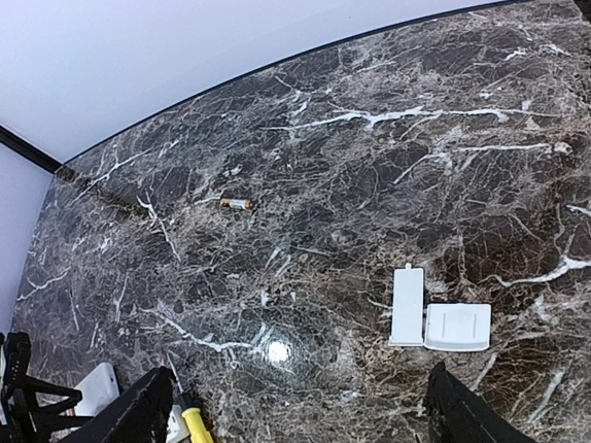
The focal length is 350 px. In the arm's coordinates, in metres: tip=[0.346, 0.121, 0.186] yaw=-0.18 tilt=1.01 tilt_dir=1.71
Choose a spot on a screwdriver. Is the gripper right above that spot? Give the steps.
Screwdriver: at (201, 439)
Where the gripper would land: (408, 383)
Offset right in the picture: about -0.185 m
Offset up in the picture: about -0.054 m
Picture right, in the arm's axes = (cos(yaw), sin(yaw)) = (cos(-0.18), sin(-0.18)) = (0.984, -0.179)
Picture up, in the arm's axes = (-sin(yaw), cos(yaw)) = (0.179, 0.984)
Move = offset right * picture right + offset up * picture up = -0.185 * (0.984, -0.179) + (-0.054) * (0.179, 0.984) = (-0.192, -0.020) m
Target = tip + move = (0.346, 0.121) + (-0.192, -0.020) = (0.154, 0.101) m
Distance to move = sqrt((-0.192)^2 + (-0.020)^2) = 0.193 m
Lined up (within 0.02 m)? 0.193 >= 0.02, so no
